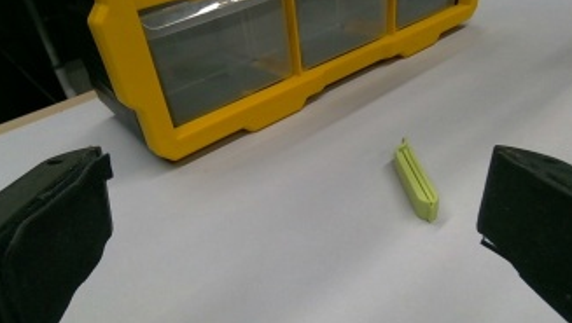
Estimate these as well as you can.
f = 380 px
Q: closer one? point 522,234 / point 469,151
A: point 522,234
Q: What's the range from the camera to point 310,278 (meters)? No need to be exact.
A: 0.18
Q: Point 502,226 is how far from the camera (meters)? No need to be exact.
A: 0.08
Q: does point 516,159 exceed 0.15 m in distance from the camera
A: no
